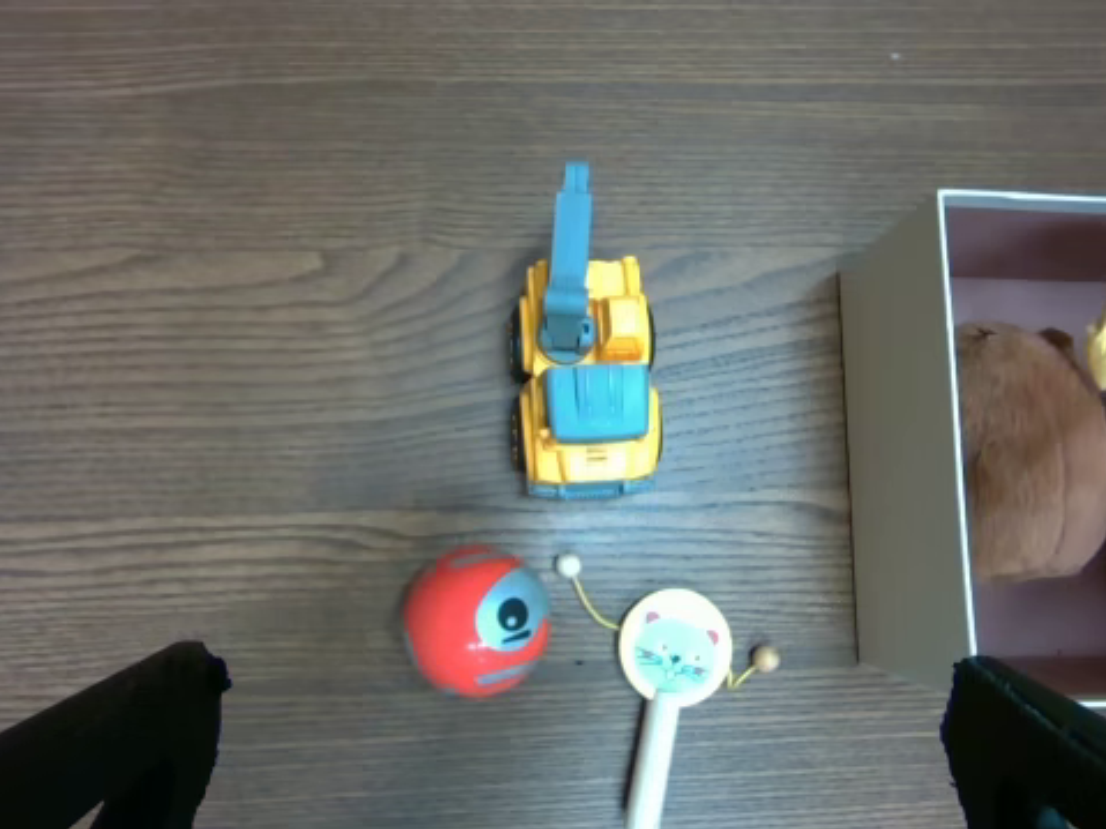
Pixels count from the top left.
Which piece, left or right, would the red ball land in if the picture were sliced top to bottom at a point between the cat-face rattle and the red ball?
(A) left
(B) right
(A) left
To shift a zoomed-in viewing window from the red ball over to the cat-face rattle, would the window move right or left?
(A) right
(B) left
(A) right
